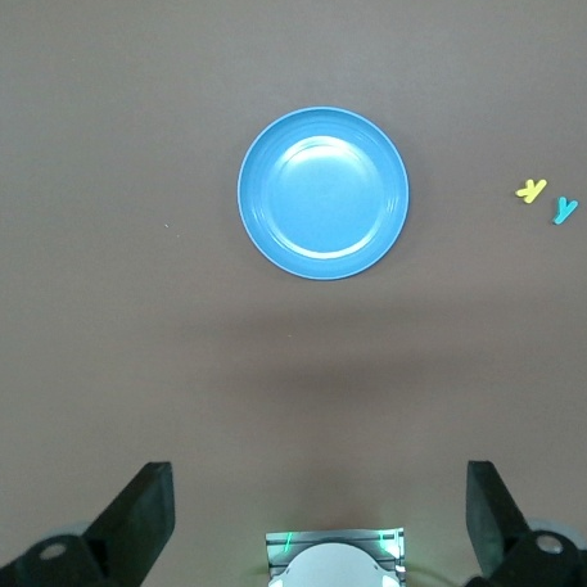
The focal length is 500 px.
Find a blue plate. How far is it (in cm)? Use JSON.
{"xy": [321, 181], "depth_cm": 58.8}
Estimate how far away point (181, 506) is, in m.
0.69
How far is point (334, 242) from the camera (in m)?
0.60
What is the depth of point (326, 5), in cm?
55.5
